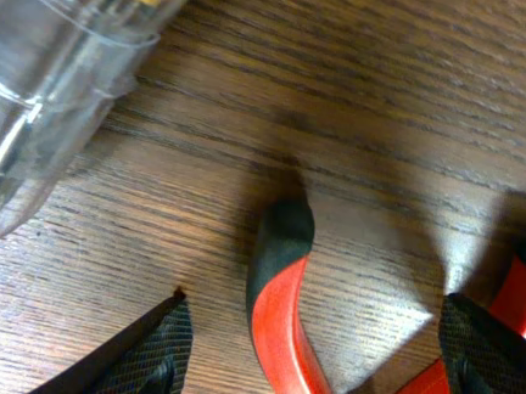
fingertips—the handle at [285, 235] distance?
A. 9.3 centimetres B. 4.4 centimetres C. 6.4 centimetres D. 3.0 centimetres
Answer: D
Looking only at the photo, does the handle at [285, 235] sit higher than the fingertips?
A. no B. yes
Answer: B
